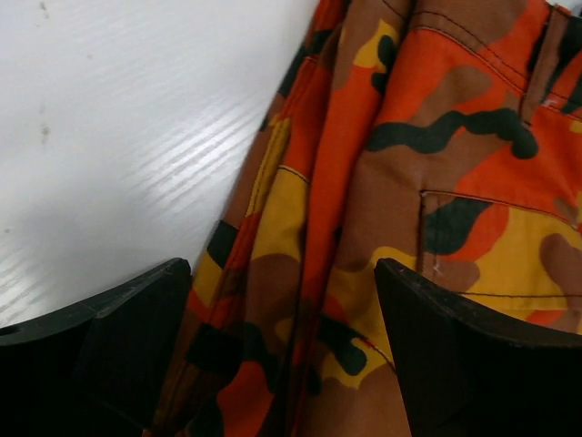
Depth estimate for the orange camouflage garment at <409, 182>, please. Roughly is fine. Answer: 15cm
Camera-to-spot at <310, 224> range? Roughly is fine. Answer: 14cm
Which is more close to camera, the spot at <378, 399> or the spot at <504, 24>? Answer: The spot at <378, 399>
